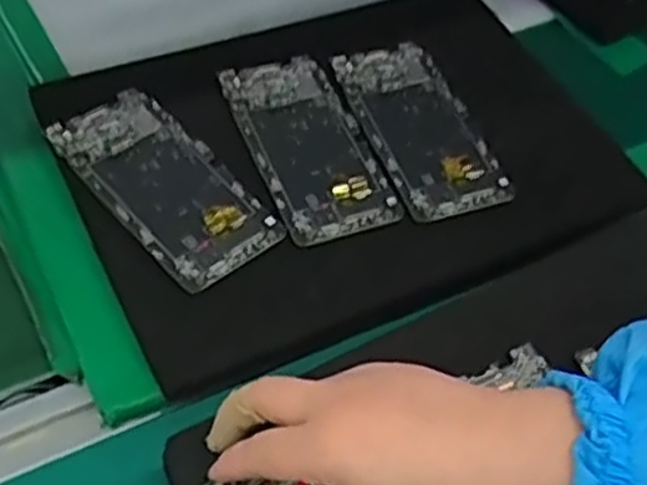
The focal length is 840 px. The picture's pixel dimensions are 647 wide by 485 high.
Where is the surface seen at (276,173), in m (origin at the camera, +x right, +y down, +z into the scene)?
(-0.030, -0.044, 0.540)

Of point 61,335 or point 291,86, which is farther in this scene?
point 291,86

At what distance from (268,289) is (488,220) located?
14.5 cm

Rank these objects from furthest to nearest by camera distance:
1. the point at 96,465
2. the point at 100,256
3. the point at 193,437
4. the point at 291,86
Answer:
the point at 291,86, the point at 100,256, the point at 96,465, the point at 193,437

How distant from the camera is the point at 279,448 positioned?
13.60 inches

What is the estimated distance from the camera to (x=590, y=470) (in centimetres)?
30.8

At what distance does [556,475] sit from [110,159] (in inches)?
13.50

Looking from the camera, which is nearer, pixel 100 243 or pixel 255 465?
pixel 255 465

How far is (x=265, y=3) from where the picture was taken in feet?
2.349

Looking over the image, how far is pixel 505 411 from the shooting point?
33.2 cm

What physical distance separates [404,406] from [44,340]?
24.4 centimetres

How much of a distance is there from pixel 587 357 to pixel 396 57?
0.292m

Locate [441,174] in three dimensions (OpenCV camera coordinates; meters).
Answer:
(0.076, -0.044, 0.540)

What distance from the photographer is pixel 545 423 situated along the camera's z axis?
32.6 cm

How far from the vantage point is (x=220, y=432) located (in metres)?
0.385

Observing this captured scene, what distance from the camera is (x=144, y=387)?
45.0 cm

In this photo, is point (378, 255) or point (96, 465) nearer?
point (96, 465)

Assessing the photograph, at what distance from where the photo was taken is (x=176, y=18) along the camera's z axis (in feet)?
2.268

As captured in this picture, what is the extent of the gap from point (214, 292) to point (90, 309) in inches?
2.77

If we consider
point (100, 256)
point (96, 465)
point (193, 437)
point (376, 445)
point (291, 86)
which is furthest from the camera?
point (291, 86)

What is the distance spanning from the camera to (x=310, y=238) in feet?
1.671

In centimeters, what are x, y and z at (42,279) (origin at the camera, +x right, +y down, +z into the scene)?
(-16.4, 2.1, 50.1)

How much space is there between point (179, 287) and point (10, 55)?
252mm
